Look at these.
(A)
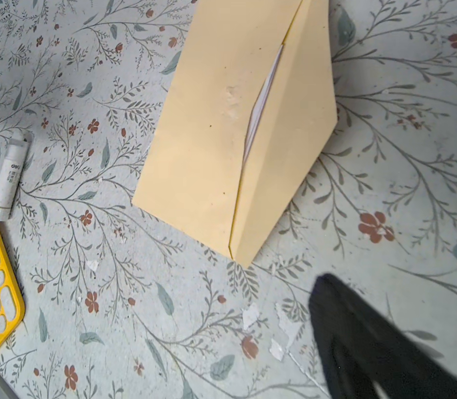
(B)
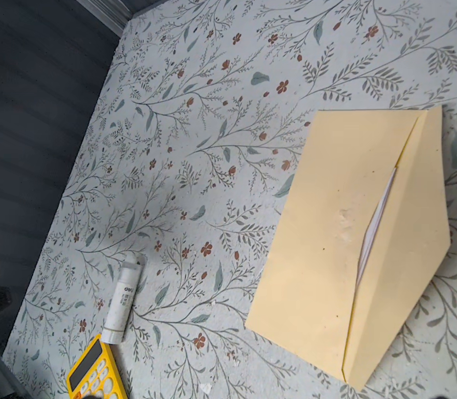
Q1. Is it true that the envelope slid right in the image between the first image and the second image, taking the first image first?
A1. Yes

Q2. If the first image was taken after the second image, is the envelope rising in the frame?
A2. Yes

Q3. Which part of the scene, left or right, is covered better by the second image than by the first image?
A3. Left

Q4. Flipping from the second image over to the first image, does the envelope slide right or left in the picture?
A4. Left

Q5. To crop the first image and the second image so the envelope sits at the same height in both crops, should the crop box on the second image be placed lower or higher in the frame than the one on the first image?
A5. Lower

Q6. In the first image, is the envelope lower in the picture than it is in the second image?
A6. No

